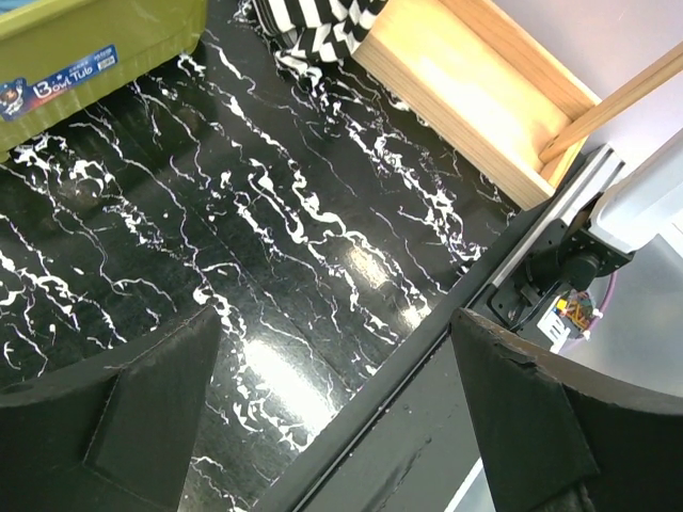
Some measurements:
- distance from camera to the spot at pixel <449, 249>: 56.2 centimeters.
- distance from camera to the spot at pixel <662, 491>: 5.8 centimeters.
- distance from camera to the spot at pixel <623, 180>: 42.0 centimeters.
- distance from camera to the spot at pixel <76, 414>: 6.8 centimeters.
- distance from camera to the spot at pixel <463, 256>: 56.5 centimeters.
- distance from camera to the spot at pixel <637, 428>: 5.9 centimeters.
